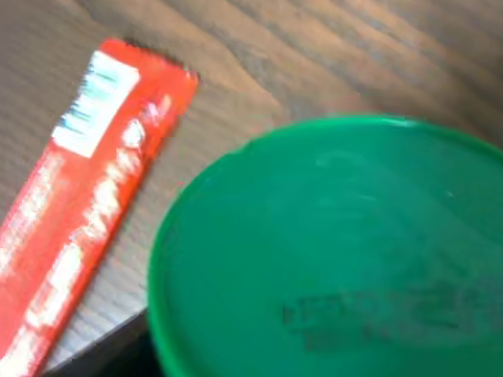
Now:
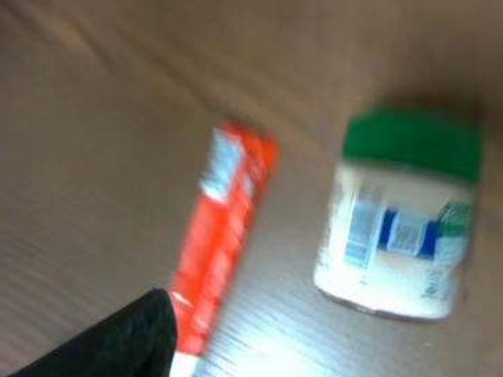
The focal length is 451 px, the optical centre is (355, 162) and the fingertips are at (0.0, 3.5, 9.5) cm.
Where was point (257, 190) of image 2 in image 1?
[151, 143]
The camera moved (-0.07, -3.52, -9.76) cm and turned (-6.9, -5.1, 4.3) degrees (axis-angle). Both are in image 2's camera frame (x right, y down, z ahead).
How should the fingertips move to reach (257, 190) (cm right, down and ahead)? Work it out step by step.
Match in image 1: (151, 143)
Lens distortion: small
With the camera's turn undone = (151, 143) rotated by (6.9, 5.1, -4.3) degrees = (193, 103)
Disparity in y = 103 − 190 = -87 px
Pixels from centre = 103 − 162 = -59 px
Depth = (focal length × move down − pixels from centre × move ahead) / disparity = (451 × (-3.52) − (-59) × (-9.76)) / (-87) = (-1587.52 − 575.84) / (-87) = -2163.36 / (-87) = 24.9 cm
Right of the camera = (x − centre x) × depth / focal length = (257 − 355) × 24.9 / 451 = -5.4 cm
Down from the camera = (y − centre y) × depth / focal length = (190 − 162) × 24.9 / 451 = 1.5 cm
From the fingertips = (right, down, depth) − fingertips = (-5.4, 1.5, 24.9) − (0.0, 3.5, 9.5) = (-5.4, -2.0, 15.4) cm
Between the fingers? no
